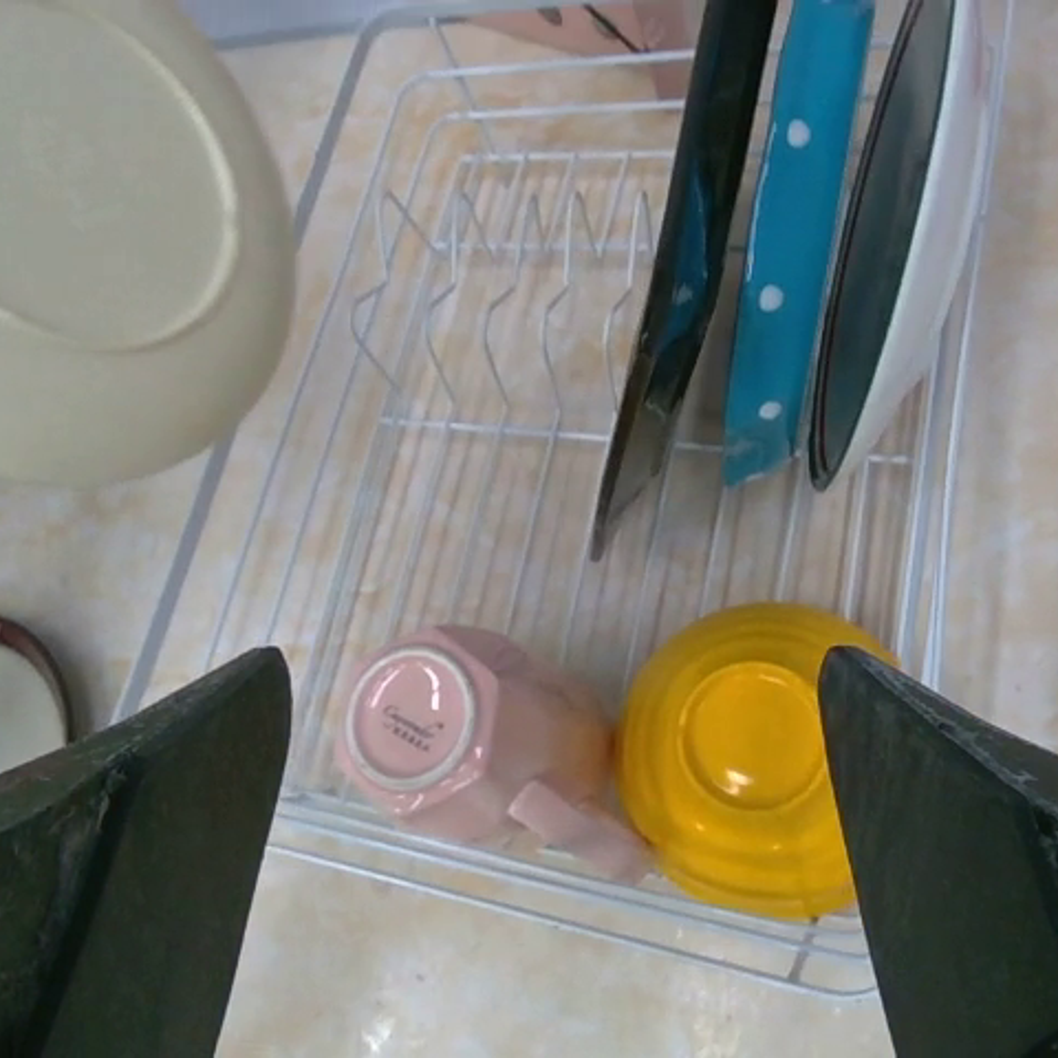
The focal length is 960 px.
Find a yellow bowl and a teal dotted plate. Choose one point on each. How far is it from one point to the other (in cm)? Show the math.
Yellow bowl: at (737, 761), depth ≈ 34.4 cm
Teal dotted plate: at (781, 243), depth ≈ 28.8 cm
Difference across the image ≈ 17.0 cm
Depth difference = 34.4 - 28.8 = 5.6 cm
Straight-line distance = sqrt(difference across the image^2 + depth difference^2) = sqrt(17.0^2 + 5.6^2) = 17.9 cm
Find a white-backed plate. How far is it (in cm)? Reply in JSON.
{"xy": [902, 221], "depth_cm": 27.5}
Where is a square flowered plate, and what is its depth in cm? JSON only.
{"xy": [682, 265], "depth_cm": 24.5}
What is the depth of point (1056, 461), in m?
0.418
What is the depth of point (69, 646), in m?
0.546
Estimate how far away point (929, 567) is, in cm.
41.8
